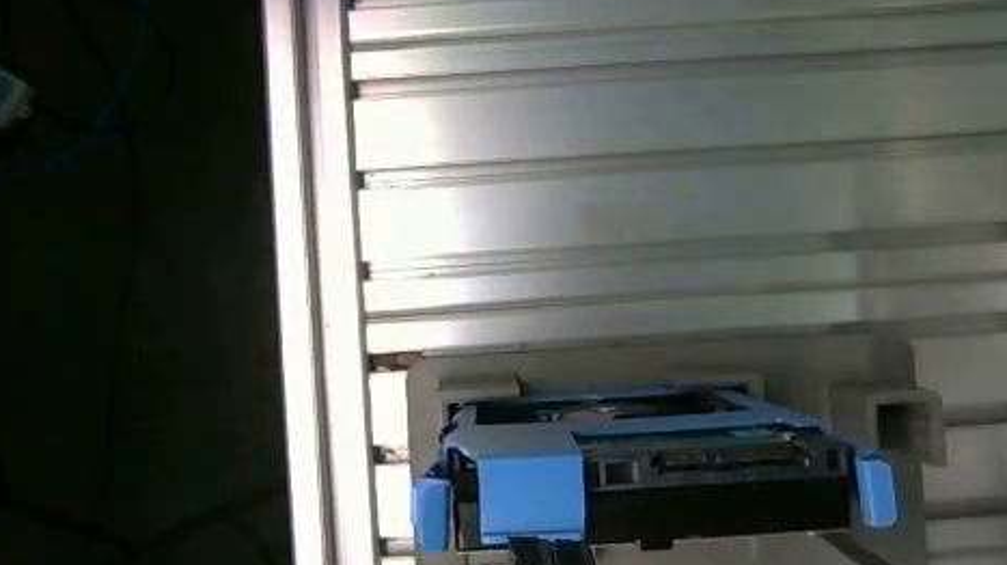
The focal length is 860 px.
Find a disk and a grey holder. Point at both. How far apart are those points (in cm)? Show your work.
Disk: at (665, 471), depth ≈ 21.4 cm
Grey holder: at (895, 425), depth ≈ 34.2 cm
Difference across the image ≈ 12.0 cm
Depth difference = 34.2 - 21.4 = 12.8 cm
Straight-line distance = √(difference across the image² + depth difference²) = √(12.0² + 12.8²) = 17.5 cm
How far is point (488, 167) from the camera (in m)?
0.372
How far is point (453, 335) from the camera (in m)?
0.369
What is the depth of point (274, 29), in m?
0.371
